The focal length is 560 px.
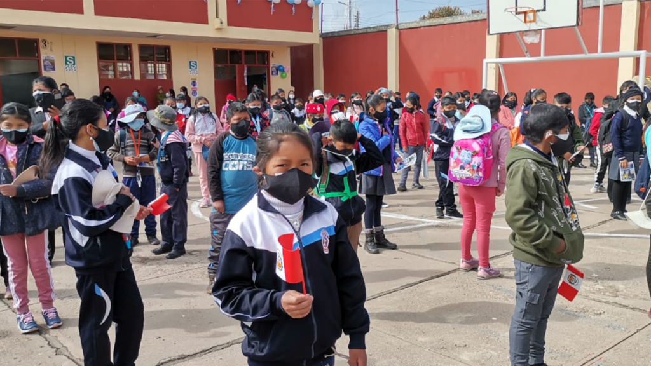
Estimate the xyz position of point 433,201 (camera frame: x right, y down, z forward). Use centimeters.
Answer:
(188, 31, 965)

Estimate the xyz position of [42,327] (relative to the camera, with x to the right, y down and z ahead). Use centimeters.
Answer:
(-228, 116, 447)

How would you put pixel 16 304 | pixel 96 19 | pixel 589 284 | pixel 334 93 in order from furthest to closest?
pixel 334 93
pixel 96 19
pixel 589 284
pixel 16 304

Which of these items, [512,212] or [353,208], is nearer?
[512,212]

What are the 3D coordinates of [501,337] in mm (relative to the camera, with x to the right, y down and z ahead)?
(1326, 1167, 4195)

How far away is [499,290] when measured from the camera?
5.18 meters

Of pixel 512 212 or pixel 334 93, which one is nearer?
pixel 512 212

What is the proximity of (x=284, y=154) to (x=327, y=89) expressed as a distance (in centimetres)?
2364

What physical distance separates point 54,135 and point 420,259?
13.4 ft

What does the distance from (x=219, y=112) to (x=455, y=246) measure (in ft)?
57.5

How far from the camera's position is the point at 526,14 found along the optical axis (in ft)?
36.6

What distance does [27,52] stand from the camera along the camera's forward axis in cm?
1800

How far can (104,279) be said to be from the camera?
3256 millimetres

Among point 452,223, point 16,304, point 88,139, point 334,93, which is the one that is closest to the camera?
point 88,139

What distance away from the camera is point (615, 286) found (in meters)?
5.29

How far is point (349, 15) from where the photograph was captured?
3906cm

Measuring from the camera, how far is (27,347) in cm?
411

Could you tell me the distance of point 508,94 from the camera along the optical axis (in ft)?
39.0

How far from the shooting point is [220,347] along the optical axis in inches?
160

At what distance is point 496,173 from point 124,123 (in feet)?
13.6

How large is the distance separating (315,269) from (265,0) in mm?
20486

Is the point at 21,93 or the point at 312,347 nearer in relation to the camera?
the point at 312,347

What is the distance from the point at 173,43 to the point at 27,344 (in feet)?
59.9
